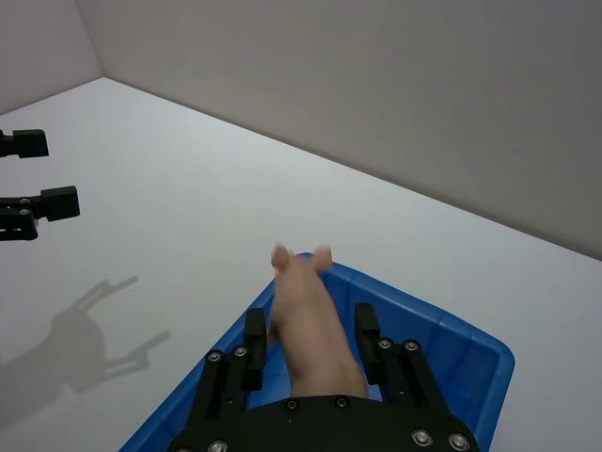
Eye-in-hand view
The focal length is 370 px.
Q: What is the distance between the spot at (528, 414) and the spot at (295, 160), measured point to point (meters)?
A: approx. 0.390 m
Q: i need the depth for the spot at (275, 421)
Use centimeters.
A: approx. 10.6 cm
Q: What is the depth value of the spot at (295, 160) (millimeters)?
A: approx. 531 mm
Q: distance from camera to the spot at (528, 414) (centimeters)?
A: approx. 28.4 cm
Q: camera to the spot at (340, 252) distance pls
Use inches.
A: approx. 16.3 in
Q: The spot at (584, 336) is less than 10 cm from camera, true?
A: no
